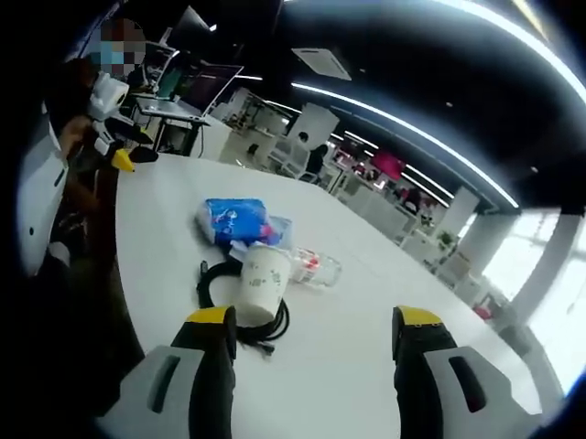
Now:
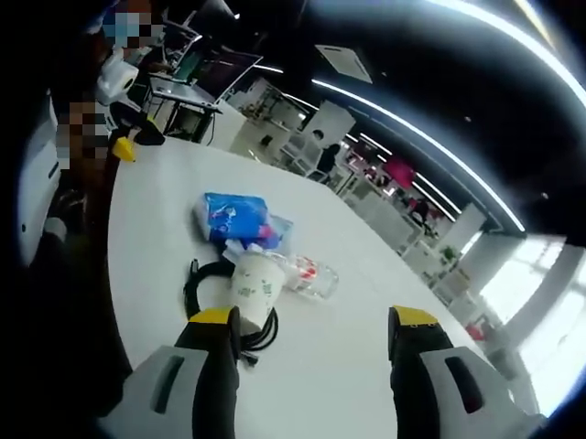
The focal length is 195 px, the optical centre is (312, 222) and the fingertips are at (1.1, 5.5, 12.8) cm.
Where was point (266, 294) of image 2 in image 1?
[276, 283]
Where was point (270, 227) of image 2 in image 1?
[270, 226]
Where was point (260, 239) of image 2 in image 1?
[262, 238]
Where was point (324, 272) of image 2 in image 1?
[327, 262]
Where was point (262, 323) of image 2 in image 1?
[274, 312]
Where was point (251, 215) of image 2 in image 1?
[251, 216]
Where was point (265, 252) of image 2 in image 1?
[269, 246]
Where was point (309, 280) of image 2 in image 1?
[313, 270]
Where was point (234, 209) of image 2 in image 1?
[235, 212]
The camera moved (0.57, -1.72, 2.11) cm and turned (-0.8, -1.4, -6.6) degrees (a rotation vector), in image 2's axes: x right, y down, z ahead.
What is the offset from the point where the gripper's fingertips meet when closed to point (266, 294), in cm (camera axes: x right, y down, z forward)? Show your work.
In image 1: (276, 283)
Lens distortion: too large to triangulate
Depth ≈ 21.0 cm
Right of the camera ≈ -5.3 cm
Down from the camera ≈ 8.4 cm
From the fingertips = (right, down, depth) - fingertips = (-5.3, 8.4, 21.0) - (1.1, 5.5, 12.8) = (-6.4, 2.9, 8.2) cm
Between the fingers? no
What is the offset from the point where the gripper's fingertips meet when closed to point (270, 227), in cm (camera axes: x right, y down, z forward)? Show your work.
In image 1: (270, 226)
Lens distortion: small
Without the rotation = (270, 226) rotated by (0.8, 1.4, 6.6) degrees = (275, 219)
Parallax in y = 219 - 227 = -8 px, too small to triangulate
Depth ≈ 37.0 cm
Right of the camera = (x - centre x) * depth / focal length = (270 - 312) * 37.0 / 195 = -8.0 cm
Down from the camera = (y - centre y) * depth / focal length = (227 - 222) * 37.0 / 195 = 0.9 cm
From the fingertips = (right, down, depth) - fingertips = (-8.0, 0.9, 37.0) - (1.1, 5.5, 12.8) = (-9.1, -4.6, 24.2) cm
Between the fingers? no
